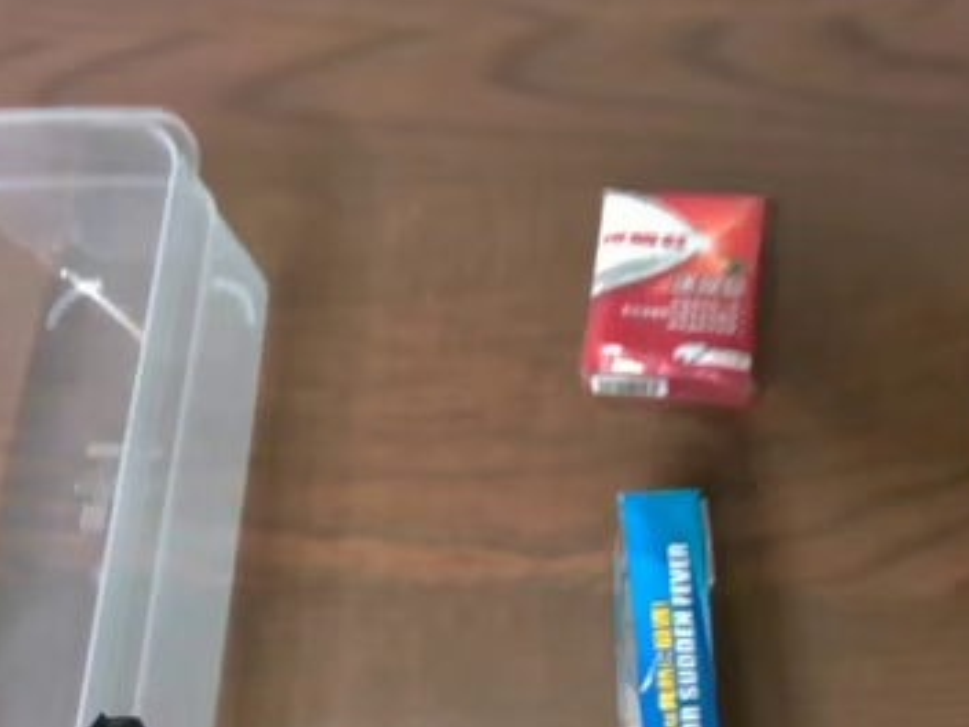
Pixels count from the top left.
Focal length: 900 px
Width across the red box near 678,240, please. 68mm.
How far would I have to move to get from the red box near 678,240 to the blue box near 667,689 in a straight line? 199mm.
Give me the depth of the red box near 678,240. 373mm.
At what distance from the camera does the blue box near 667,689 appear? 253mm.
